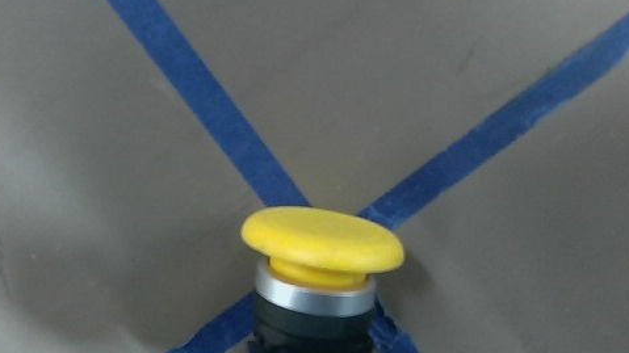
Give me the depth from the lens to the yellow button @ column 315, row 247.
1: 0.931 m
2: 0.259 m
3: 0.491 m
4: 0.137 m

4: 0.137 m

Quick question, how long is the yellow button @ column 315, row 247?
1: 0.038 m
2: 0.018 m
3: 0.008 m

1: 0.038 m

